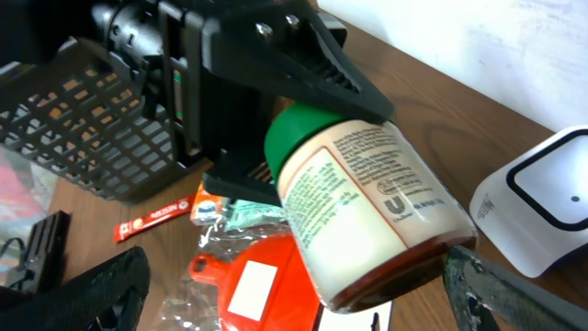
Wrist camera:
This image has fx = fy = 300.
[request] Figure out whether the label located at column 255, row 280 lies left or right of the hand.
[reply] left
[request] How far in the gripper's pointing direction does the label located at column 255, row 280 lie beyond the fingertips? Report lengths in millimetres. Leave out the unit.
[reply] 191
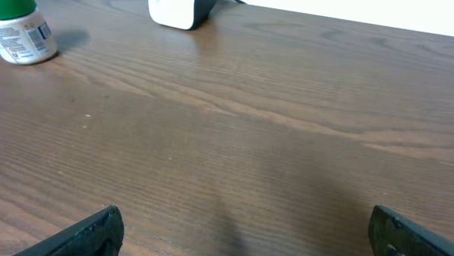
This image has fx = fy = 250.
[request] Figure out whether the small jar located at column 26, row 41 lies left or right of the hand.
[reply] left
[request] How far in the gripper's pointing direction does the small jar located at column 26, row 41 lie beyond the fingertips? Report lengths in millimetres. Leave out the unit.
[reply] 280
